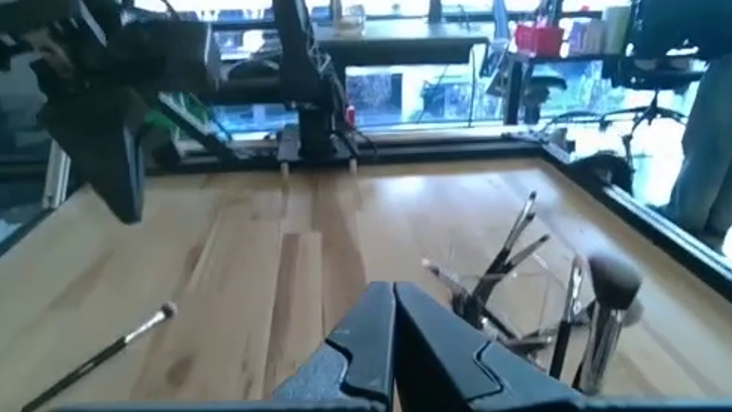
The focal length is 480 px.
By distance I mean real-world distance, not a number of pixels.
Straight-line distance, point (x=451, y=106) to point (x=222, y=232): 3112 millimeters.
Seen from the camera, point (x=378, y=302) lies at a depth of 91 millimeters.
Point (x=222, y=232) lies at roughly 576 millimeters from the camera.
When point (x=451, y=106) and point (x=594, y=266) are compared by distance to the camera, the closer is point (x=594, y=266).
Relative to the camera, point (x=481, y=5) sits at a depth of 3396 millimeters.
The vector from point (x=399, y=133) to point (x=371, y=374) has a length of 850 millimeters.
